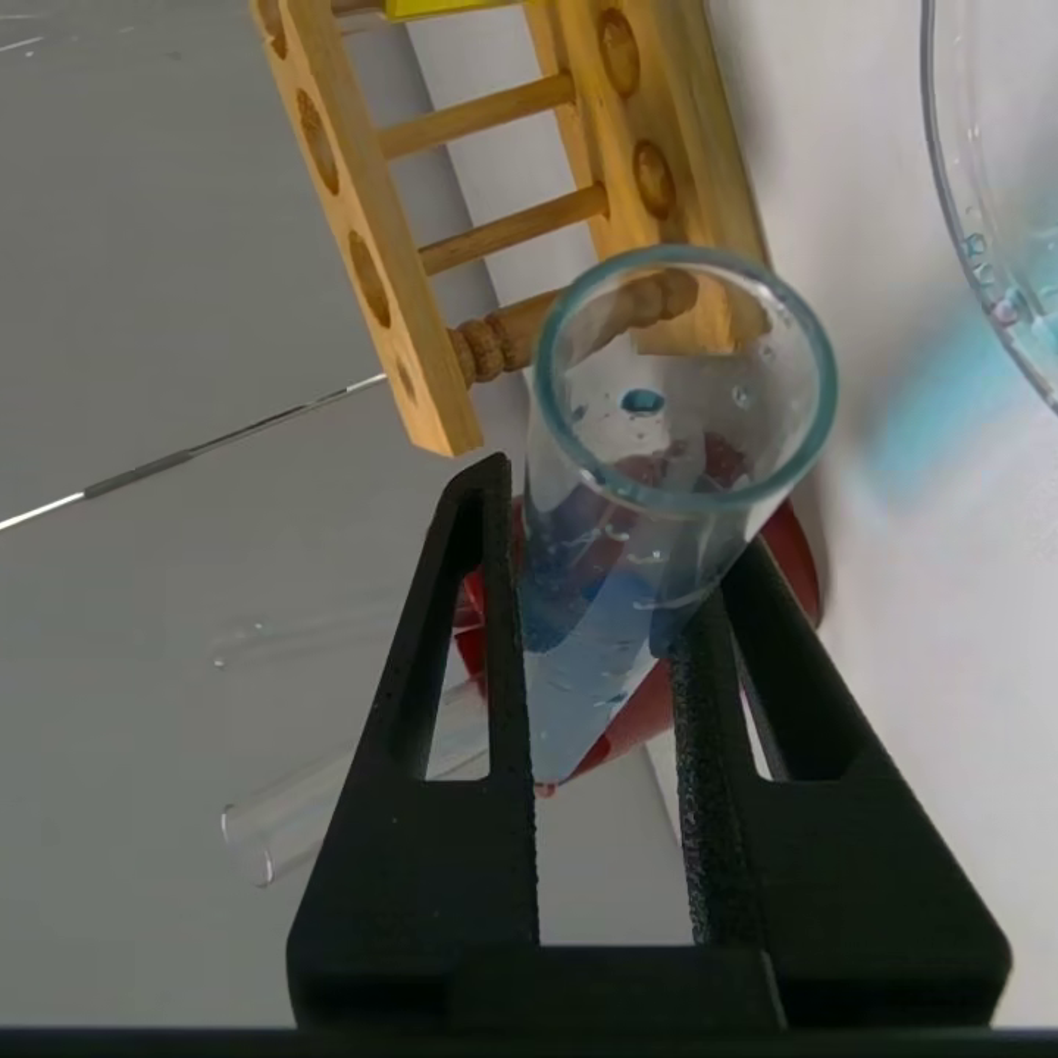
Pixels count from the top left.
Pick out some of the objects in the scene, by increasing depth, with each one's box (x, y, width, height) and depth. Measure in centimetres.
1. wooden test tube rack: [251, 0, 515, 456]; 22.0 cm
2. red cup: [454, 501, 369, 278]; 25.3 cm

